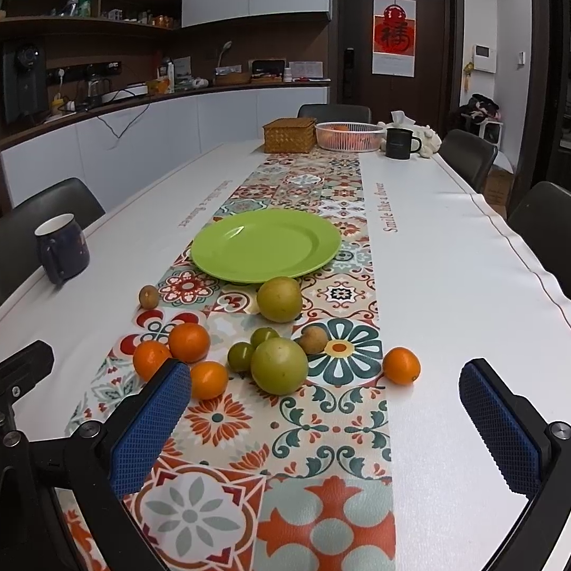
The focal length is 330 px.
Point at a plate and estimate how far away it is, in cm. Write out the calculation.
Location: (266, 245)
Edge pixels: (190, 258), (339, 232)
Apparent size = √((339 - 190)² + (258 - 232)²) = 151 px
Actual size ≈ 22.3 cm
Depth = focal length · actual size / apparent size = 330 · 22.3 / 151 = 48.7 cm
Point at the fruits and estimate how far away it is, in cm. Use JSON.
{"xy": [279, 365], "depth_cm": 25.0}
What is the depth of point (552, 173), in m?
1.659
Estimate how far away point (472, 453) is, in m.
0.212
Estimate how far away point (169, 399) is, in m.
0.090
